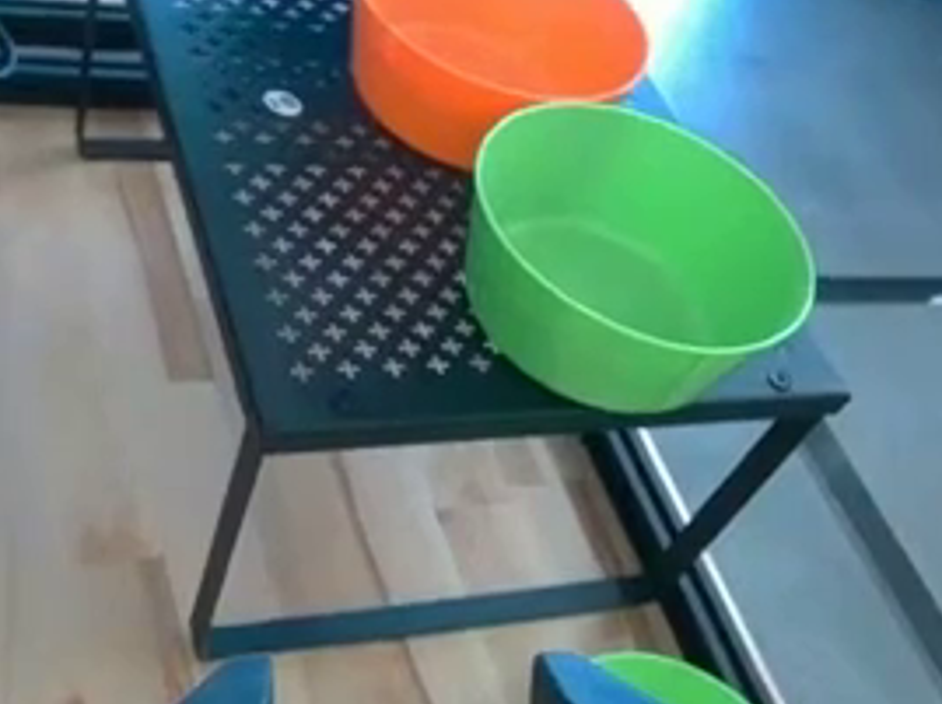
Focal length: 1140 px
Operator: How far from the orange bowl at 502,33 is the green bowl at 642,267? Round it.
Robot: 12 cm
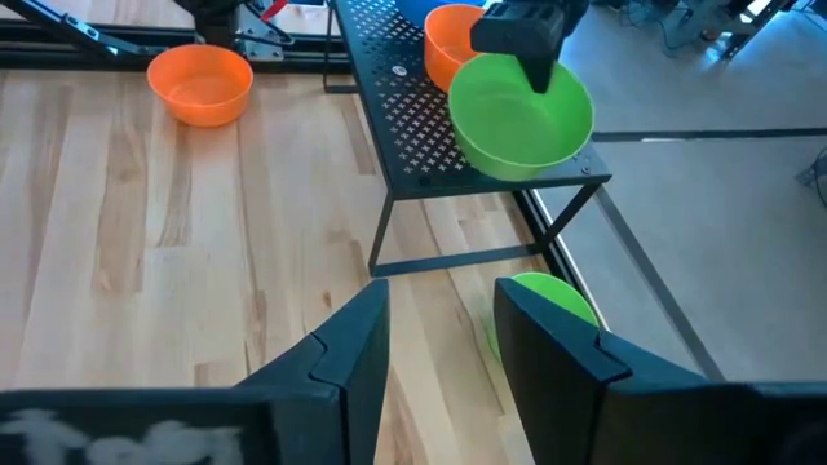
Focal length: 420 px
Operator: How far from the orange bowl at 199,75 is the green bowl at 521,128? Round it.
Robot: 44 cm
